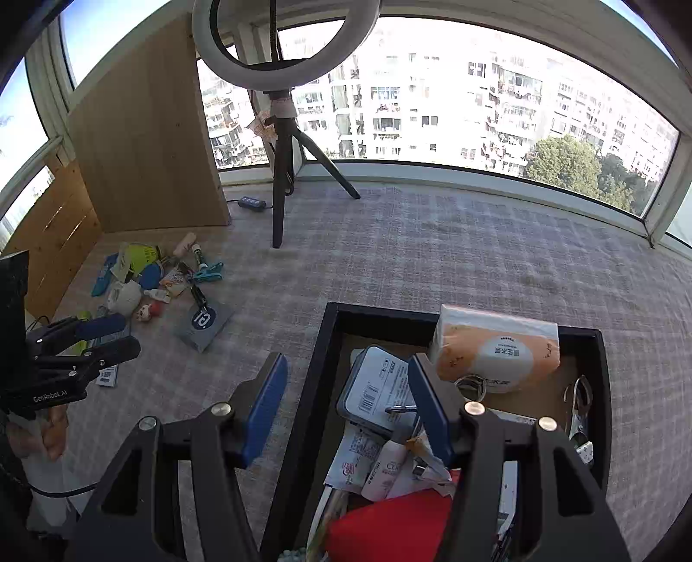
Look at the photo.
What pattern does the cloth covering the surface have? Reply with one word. Checked
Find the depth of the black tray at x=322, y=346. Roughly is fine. 24 cm.
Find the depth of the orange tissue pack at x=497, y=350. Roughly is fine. 17 cm.
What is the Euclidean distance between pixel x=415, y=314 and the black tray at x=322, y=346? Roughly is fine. 9 cm.
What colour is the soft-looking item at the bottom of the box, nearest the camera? The item at the bottom of the box is bright red.
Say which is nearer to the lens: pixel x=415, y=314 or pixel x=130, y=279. Pixel x=415, y=314.
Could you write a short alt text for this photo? A cloth-covered surface by a wide window holds a dark-rimmed box of assorted items, a small pile of objects and a ring light on a tripod, with apartment buildings outside.
